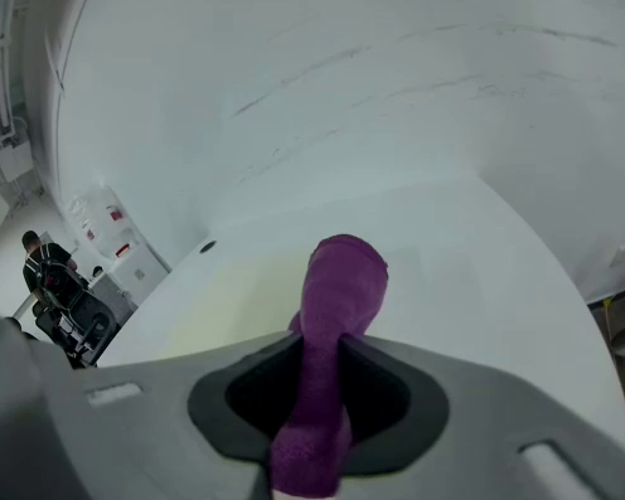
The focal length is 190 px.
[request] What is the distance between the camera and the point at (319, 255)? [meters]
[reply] The camera is 0.121 m from the point at (319, 255).
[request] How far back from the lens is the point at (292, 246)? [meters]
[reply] 0.402 m, roughly.
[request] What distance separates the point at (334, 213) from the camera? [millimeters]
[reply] Its depth is about 443 mm.
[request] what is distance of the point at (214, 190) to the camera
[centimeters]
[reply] 59.3 cm from the camera.
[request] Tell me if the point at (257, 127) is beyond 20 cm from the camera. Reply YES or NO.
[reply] YES
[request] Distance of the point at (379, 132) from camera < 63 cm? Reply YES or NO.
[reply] YES
